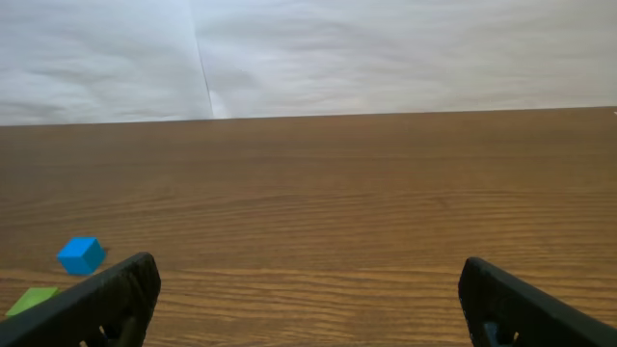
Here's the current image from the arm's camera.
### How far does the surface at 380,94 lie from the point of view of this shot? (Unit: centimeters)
It's roughly 59.6 centimeters from the lens.

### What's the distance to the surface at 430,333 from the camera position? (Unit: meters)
The surface at 430,333 sits about 0.253 meters away.

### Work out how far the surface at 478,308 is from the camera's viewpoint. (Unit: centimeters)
Its depth is about 8.8 centimeters.

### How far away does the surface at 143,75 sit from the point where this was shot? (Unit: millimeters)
Around 601 millimeters.

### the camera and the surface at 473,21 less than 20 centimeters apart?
nope

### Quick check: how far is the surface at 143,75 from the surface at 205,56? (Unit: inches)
Roughly 5.3 inches.

